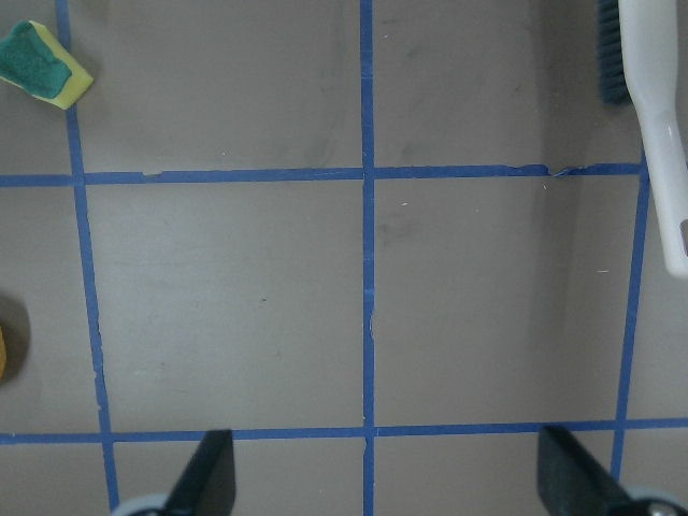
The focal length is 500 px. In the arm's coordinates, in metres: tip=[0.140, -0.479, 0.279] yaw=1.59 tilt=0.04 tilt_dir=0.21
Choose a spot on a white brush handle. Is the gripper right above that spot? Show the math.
White brush handle: at (648, 20)
Spot straight below the gripper: (358, 282)
Error right in the picture ≈ 0.208 m
Error up in the picture ≈ 0.199 m
Picture right, in the arm's axes = (cos(yaw), sin(yaw)) = (cos(1.59), sin(1.59)) = (-0.019, 1.000)
Picture up, in the arm's axes = (-sin(yaw), cos(yaw)) = (-1.000, -0.019)
Move = error right * picture right + error up * picture up = 0.208 * (-0.019, 1.000) + 0.199 * (-1.000, -0.019) = (-0.203, 0.204) m
Goal = tip + move = (0.140, -0.479) + (-0.203, 0.204) = (-0.063, -0.275) m
Length of the move = sqrt((-0.203)^2 + 0.204^2) = 0.288 m
Lined up (within 0.02 m)? 0.288 >= 0.02, so no
